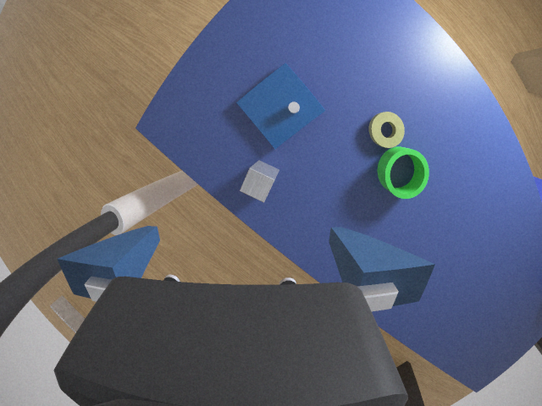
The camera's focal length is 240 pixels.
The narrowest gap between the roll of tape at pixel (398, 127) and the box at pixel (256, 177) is 19.4 cm.
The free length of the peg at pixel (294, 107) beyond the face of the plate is 2.4 cm.
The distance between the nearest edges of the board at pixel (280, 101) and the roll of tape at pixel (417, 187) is 14.5 cm.
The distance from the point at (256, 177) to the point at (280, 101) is 15.6 cm.
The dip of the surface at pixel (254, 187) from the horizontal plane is 0 deg.
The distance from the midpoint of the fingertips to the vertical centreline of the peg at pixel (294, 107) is 8.9 cm.
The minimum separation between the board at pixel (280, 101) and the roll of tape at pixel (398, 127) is 9.2 cm.
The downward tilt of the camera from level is 71 deg.
